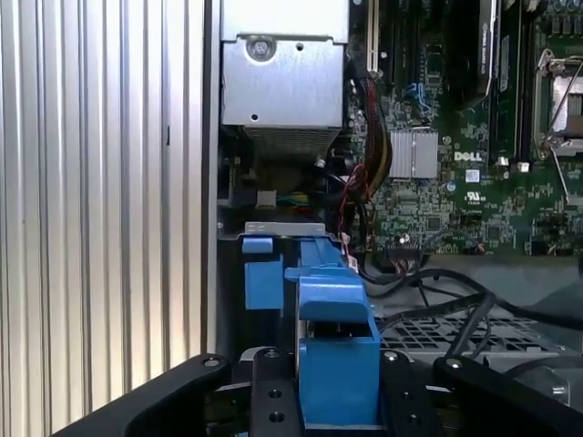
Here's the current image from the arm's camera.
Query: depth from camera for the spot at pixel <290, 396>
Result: Roughly 9.3cm from the viewpoint.
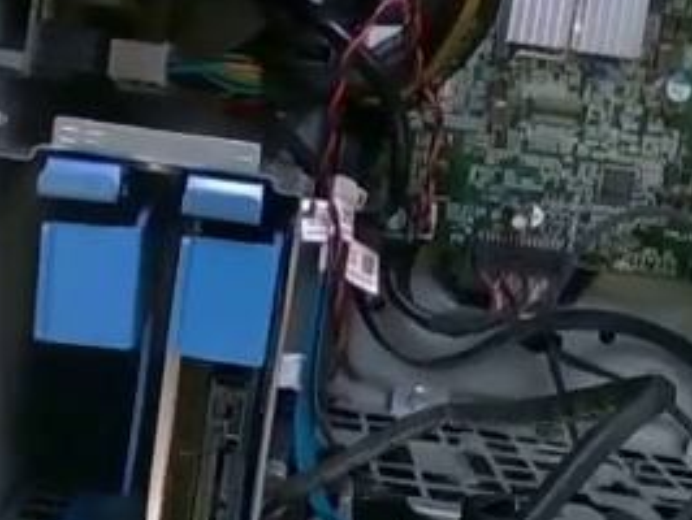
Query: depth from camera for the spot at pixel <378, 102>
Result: Roughly 30.1cm from the viewpoint.
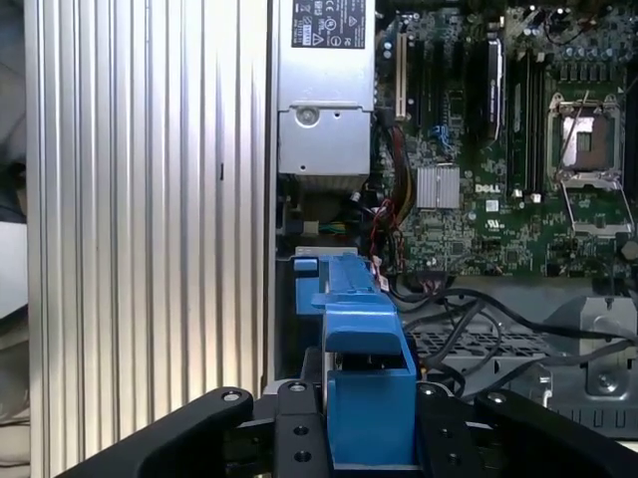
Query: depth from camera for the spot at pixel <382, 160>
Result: Roughly 40.4cm from the viewpoint.
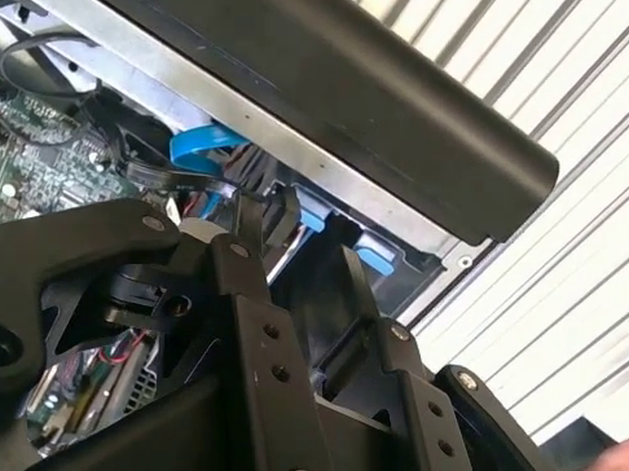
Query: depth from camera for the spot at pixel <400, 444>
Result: Roughly 9.2cm from the viewpoint.
